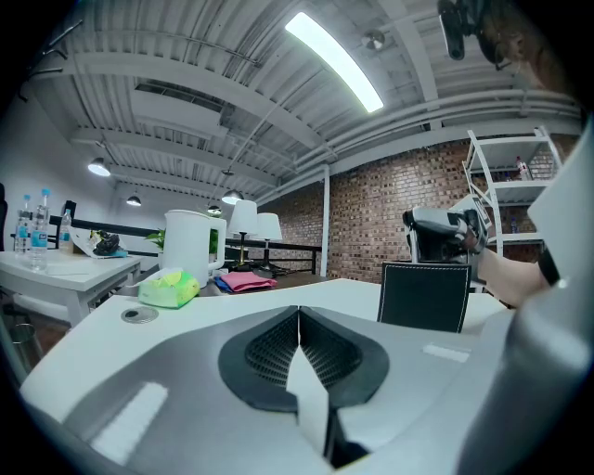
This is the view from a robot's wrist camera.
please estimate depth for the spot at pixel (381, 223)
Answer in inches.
84.6

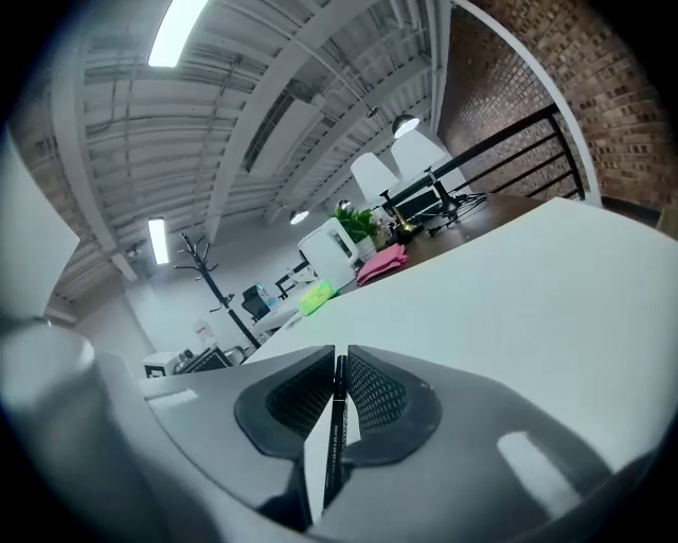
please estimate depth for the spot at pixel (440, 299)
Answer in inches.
7.9

